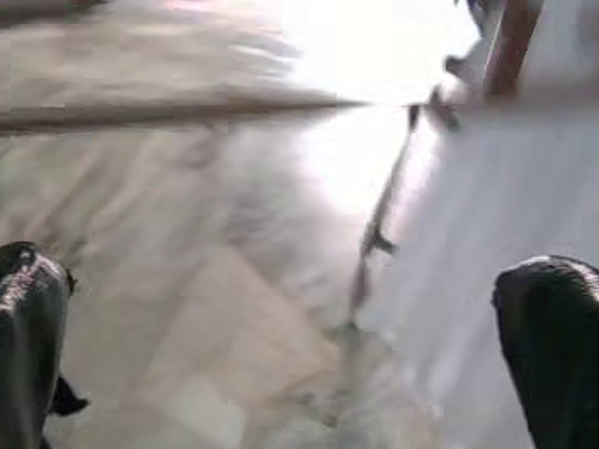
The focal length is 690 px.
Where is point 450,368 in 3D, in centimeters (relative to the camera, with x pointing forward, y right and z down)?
(87.2, 18.6, 18.0)

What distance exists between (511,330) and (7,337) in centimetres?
6.9

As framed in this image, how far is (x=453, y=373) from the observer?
0.867m

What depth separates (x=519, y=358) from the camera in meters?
0.098

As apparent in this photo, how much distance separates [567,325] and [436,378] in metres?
0.843

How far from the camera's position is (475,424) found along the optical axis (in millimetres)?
851

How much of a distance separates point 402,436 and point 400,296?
0.212m

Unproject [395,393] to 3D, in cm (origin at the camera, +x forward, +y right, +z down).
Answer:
(104.7, 14.4, 25.7)

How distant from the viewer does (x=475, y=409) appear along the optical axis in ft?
2.781

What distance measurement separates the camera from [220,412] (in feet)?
3.165

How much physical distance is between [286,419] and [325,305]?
0.834ft

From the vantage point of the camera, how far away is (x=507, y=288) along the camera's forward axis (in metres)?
0.105

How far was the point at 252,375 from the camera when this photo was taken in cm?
102.8

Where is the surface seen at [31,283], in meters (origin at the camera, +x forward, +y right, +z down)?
(0.085, -0.034, 0.008)

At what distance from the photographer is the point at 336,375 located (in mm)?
1057

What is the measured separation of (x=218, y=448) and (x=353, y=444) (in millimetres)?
190

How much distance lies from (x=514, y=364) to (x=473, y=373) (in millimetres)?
781

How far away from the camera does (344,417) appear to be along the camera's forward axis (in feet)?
3.266
